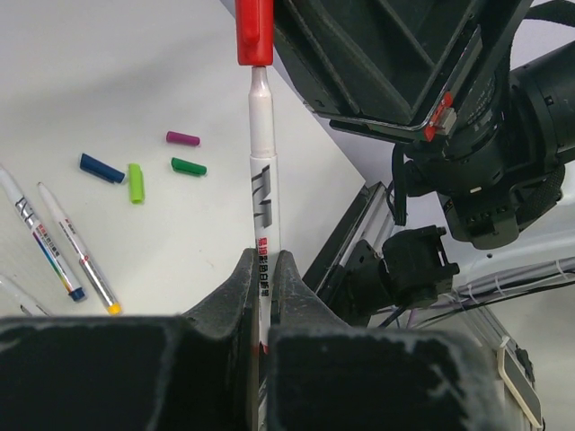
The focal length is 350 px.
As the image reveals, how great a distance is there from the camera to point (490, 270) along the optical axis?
1.279 ft

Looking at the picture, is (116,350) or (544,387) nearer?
(116,350)

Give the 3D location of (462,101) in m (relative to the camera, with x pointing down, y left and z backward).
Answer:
(-0.048, -0.072, -0.143)

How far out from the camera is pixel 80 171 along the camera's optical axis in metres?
0.329

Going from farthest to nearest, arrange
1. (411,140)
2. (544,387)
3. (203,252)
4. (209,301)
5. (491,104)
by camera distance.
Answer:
(544,387)
(203,252)
(491,104)
(411,140)
(209,301)

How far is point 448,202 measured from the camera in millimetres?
270

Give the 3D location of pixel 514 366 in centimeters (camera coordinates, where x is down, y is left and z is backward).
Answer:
(30.2, -46.1, -70.5)

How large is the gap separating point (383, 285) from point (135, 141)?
33.9 centimetres

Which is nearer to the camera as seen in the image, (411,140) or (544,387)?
(411,140)

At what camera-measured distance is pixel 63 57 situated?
1.213 feet

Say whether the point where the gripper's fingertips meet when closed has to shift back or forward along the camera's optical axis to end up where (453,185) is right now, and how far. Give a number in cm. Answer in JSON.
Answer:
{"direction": "forward", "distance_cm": 8.3}

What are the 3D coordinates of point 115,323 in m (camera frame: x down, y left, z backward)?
(0.011, 0.017, -0.035)

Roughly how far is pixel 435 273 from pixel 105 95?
41.3 centimetres

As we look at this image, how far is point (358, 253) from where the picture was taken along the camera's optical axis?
55.0 centimetres

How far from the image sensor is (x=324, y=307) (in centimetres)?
8.8

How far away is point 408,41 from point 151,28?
0.467 m

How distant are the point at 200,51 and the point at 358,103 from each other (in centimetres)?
46.8

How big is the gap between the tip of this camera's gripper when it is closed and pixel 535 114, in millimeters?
161

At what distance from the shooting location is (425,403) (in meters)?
0.031

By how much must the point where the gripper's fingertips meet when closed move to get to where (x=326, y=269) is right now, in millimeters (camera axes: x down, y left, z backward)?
(55, -55, -352)

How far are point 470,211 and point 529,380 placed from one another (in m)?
0.727

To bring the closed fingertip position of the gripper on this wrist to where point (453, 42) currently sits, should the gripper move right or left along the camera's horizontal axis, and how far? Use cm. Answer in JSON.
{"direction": "right", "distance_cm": 6.4}

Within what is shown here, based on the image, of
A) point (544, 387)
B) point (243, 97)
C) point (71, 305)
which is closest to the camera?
point (71, 305)

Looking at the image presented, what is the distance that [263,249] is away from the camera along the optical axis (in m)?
0.134

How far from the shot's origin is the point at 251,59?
0.342 feet

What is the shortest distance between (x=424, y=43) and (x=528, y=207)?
17.5cm

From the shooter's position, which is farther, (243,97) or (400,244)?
(243,97)
